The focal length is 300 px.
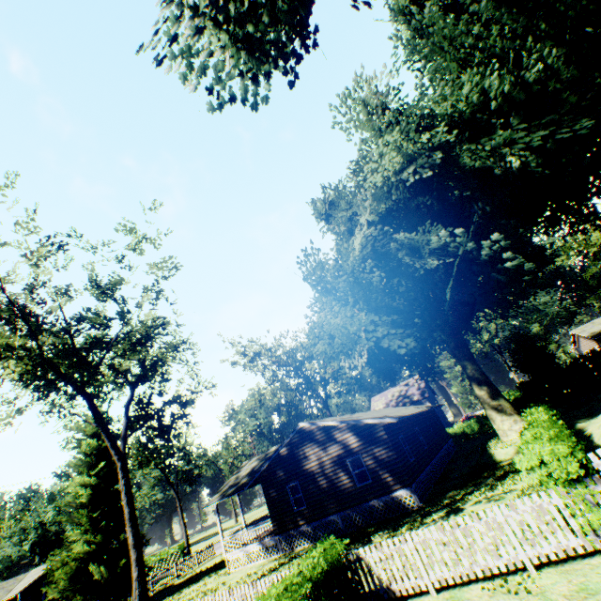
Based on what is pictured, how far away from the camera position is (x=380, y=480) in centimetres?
1773

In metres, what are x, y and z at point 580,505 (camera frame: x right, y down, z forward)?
(6.45, 4.72, 6.92)

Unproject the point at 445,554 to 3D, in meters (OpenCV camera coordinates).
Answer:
(3.85, 6.74, 7.97)

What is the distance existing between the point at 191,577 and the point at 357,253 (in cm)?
3118

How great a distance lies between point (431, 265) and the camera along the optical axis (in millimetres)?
17641

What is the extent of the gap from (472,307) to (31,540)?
79.7 metres

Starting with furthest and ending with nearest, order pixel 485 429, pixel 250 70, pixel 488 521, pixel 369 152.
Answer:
1. pixel 485 429
2. pixel 369 152
3. pixel 488 521
4. pixel 250 70

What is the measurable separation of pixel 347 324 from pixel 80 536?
27457 mm

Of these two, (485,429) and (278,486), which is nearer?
(278,486)

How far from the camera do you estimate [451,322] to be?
20.5 metres

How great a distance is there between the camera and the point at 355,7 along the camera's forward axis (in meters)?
7.90

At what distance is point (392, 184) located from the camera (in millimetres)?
21719

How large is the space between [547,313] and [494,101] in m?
80.9

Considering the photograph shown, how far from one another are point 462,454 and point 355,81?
31.7 meters

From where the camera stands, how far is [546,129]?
16.8 meters

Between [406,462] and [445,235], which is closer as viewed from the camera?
[445,235]

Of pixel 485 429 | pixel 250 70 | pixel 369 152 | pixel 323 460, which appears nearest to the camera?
pixel 250 70

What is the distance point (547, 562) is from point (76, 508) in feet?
106

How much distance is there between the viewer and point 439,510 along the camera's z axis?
14.7 m

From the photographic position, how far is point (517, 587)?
266 inches

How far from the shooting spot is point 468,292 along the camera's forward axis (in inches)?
735

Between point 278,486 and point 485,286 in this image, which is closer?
point 485,286

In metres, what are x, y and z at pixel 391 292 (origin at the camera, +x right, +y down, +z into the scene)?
(6.34, -0.56, 21.03)
